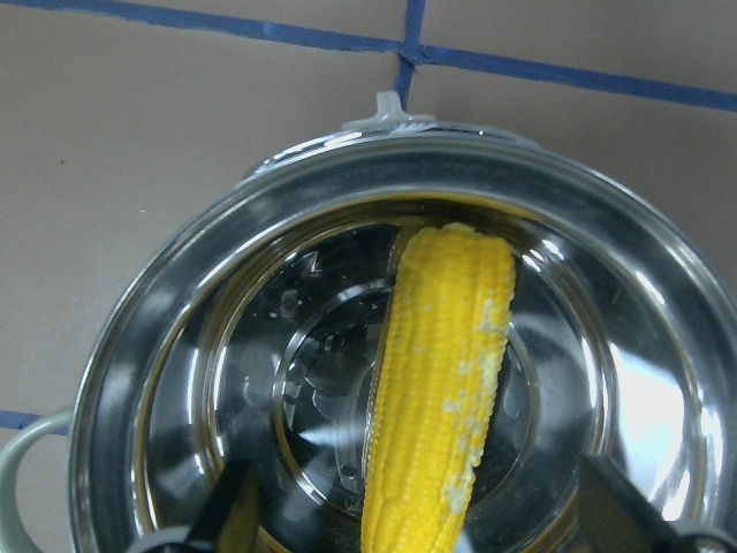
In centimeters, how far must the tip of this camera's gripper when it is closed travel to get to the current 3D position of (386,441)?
6.7

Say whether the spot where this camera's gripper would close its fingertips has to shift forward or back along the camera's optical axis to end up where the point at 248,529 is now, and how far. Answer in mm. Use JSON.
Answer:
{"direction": "back", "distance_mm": 22}

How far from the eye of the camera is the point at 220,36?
0.294 meters

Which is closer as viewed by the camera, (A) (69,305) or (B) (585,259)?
(B) (585,259)

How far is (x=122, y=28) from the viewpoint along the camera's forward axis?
29.3 centimetres

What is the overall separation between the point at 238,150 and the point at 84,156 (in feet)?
0.283

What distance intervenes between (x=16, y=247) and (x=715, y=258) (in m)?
0.403

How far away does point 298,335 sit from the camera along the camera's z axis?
0.864 feet

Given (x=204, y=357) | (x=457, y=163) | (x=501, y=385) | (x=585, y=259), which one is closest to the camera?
(x=457, y=163)

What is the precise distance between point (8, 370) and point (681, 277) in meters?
0.345

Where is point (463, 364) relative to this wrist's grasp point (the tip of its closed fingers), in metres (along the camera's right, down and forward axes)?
(0.025, -0.022, 0.057)

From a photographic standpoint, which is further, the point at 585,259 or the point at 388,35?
the point at 388,35

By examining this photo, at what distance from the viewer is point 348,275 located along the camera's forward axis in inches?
9.99

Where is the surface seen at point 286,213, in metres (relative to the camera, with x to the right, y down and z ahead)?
(-0.028, -0.022, 0.178)

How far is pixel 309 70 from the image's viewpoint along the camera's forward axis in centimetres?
29.6

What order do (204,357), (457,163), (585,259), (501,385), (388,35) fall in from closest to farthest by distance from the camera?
(457,163)
(585,259)
(204,357)
(501,385)
(388,35)

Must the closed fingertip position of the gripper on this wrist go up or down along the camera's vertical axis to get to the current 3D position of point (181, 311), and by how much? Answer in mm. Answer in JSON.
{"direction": "up", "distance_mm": 46}

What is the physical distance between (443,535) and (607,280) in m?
0.126

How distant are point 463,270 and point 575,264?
1.72 inches

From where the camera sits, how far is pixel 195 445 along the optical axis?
9.10 inches

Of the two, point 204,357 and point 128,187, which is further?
point 128,187

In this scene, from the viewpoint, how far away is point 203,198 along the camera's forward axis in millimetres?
303

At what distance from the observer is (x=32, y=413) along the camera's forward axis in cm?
31.2

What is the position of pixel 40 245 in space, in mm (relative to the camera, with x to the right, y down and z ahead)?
(-188, -19, 303)

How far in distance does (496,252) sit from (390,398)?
75 millimetres

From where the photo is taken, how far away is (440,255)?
21.5 cm

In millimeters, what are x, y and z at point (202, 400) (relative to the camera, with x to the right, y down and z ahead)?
(-75, 54, 236)
